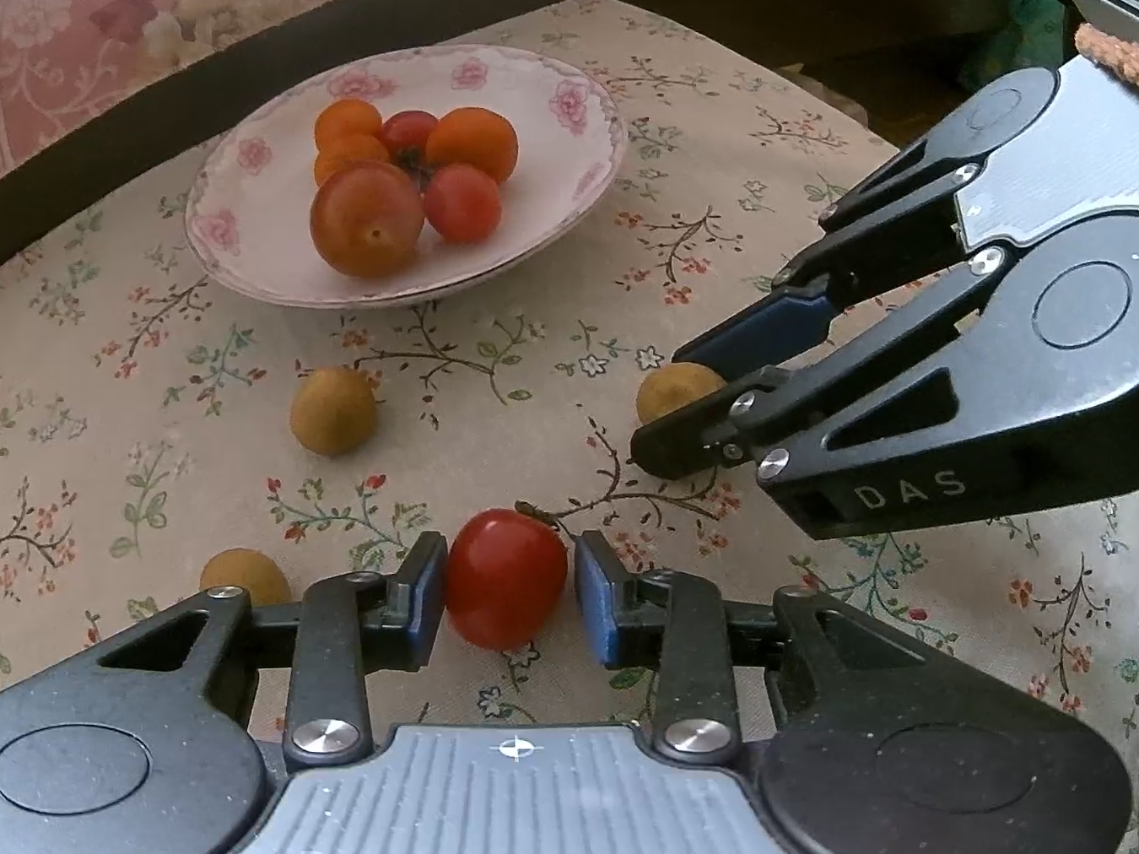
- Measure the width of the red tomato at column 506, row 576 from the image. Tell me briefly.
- Looks like 24 millimetres.
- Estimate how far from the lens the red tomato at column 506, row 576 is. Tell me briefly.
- 120 millimetres from the camera.
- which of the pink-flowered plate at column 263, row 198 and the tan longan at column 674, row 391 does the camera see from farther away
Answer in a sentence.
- The pink-flowered plate is further away.
